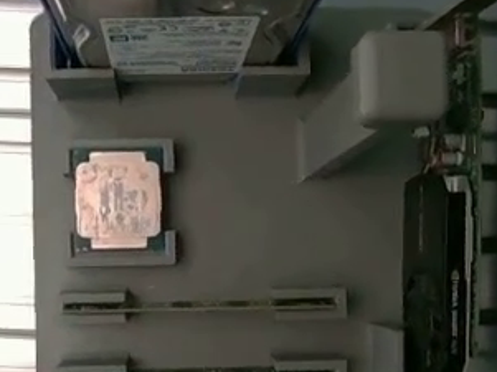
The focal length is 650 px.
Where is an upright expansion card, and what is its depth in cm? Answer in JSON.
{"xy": [440, 278], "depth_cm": 27.9}
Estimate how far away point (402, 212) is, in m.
0.344
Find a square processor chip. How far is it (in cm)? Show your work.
Position in the image: (119, 199)
Edge pixels: (118, 152), (118, 248)
Size in the image = 248 - 152 = 96 px
Actual size ≈ 4.9 cm
Distance = focal length × actual size / size in the image = 650 × 4.9 / 96 = 33.2 cm
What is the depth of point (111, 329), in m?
0.343
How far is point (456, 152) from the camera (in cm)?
28.0
